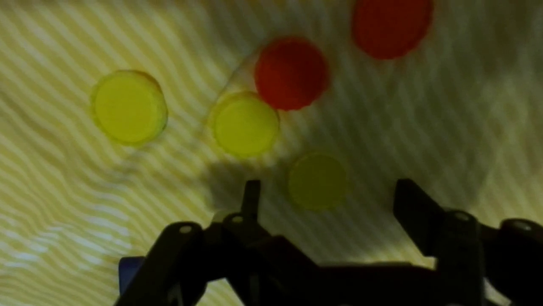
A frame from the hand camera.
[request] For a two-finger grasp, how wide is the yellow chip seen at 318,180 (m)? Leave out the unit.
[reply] 0.032
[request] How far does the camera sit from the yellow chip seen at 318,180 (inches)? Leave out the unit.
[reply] 6.2
